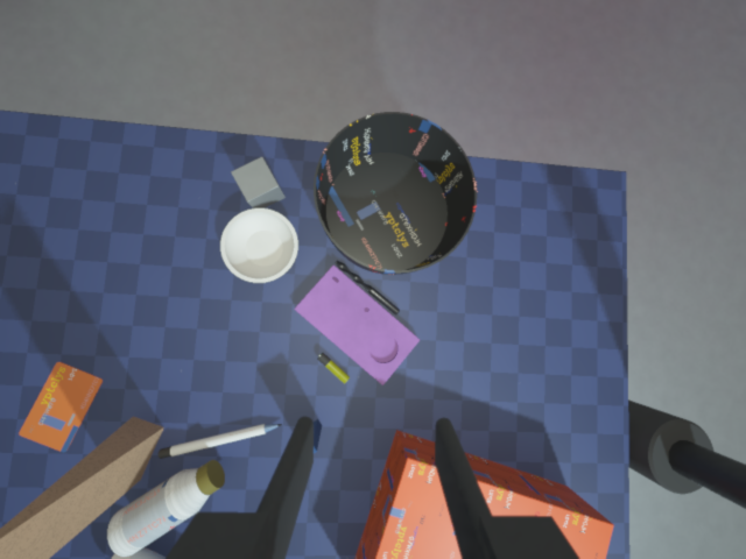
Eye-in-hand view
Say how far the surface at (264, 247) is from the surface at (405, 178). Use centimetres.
19.6 centimeters
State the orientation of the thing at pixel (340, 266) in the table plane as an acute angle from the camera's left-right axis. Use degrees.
39°
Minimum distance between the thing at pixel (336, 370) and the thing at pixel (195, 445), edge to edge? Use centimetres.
8.1 centimeters
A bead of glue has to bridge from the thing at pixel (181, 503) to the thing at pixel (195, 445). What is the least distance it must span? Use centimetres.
1.4 centimeters
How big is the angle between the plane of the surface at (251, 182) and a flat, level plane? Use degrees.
0°
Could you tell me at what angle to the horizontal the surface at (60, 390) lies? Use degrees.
0°
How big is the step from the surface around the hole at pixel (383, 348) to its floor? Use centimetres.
0.5 centimeters
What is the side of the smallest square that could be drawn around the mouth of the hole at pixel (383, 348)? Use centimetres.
3.5 centimeters
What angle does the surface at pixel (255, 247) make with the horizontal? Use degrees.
0°
